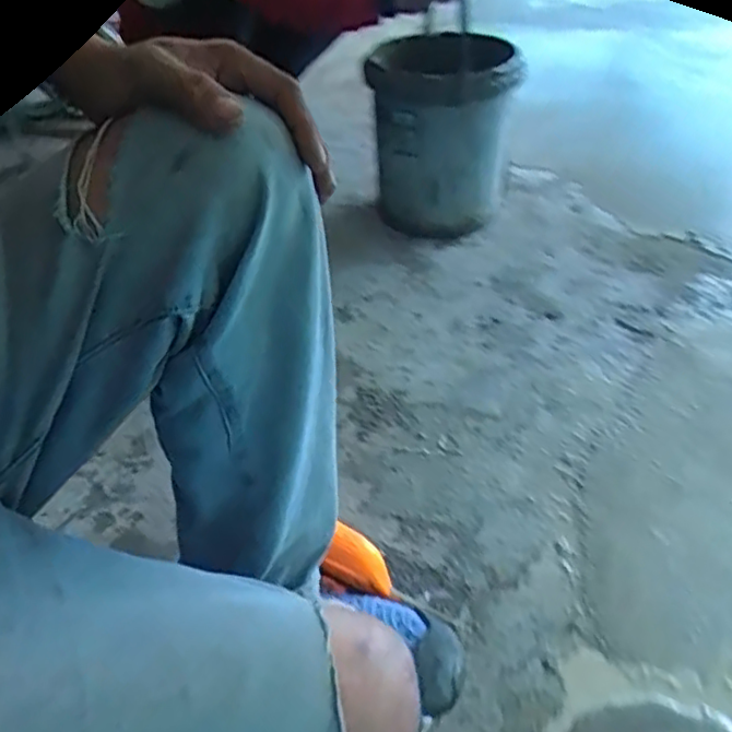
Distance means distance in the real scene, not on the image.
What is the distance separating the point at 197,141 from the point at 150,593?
0.279m

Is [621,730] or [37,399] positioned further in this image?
[621,730]

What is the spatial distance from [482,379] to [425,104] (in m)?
0.542

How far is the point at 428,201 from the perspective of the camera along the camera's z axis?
1.354 m

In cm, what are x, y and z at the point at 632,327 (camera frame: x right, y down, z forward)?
(43.8, -6.4, 113.1)

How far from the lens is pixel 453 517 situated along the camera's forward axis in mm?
846

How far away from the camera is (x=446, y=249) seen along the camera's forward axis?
1313 millimetres

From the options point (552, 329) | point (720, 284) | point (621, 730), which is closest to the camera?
point (621, 730)

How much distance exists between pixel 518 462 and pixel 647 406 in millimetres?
236

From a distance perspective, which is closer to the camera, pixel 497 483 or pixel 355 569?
pixel 355 569

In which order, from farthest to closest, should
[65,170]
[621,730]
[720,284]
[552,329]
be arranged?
[720,284] → [552,329] → [621,730] → [65,170]

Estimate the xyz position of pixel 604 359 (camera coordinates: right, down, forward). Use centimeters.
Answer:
(37.6, -0.9, 108.1)

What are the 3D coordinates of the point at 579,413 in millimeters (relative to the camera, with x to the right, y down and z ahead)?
(315, 70, 1013)

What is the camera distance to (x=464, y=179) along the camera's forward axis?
1.327m

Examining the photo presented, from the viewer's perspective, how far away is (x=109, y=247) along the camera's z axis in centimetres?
40.6

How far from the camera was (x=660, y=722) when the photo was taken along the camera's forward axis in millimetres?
649

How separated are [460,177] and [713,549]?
2.607ft

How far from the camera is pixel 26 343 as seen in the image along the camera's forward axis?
16.65 inches

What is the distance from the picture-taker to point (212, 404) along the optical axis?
18.74 inches

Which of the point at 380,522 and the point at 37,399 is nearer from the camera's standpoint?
the point at 37,399

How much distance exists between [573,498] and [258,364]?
1.765 feet

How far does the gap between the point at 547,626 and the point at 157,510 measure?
1.636 ft

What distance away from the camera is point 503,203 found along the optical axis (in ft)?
4.998
